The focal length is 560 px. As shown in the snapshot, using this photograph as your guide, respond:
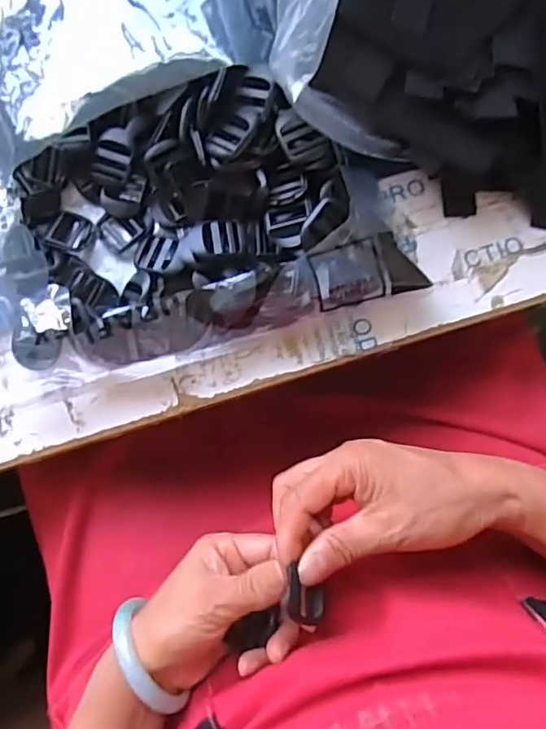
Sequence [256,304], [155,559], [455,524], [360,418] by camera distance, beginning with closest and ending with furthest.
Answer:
[455,524] < [256,304] < [155,559] < [360,418]

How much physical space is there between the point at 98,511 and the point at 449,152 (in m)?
0.356

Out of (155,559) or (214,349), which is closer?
(214,349)

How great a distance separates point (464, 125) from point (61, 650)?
1.509ft

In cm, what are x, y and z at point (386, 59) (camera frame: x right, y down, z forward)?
(7.0, -19.1, 36.1)

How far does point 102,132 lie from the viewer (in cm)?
38.6

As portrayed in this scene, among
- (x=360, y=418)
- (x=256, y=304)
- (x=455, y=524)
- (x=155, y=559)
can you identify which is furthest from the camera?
(x=360, y=418)

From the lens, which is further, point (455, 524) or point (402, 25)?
point (402, 25)

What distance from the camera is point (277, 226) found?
0.379 meters

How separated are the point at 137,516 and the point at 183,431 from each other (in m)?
0.078

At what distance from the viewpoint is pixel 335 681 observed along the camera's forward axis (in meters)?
0.309

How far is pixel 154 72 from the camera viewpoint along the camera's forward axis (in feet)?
1.103

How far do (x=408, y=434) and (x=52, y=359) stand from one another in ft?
0.935

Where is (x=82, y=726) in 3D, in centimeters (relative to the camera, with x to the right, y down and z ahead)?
(-11.5, 21.7, 32.7)

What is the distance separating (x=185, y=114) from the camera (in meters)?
0.376

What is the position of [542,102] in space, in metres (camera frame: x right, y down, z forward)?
(0.172, -0.169, 0.378)

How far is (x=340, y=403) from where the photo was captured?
1.586 feet

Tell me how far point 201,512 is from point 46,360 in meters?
0.184

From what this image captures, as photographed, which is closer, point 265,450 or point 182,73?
point 182,73

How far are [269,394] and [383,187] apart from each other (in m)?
0.190

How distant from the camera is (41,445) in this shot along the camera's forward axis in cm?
38.0

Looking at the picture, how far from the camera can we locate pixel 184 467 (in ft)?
1.519

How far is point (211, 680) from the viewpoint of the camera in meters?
0.346
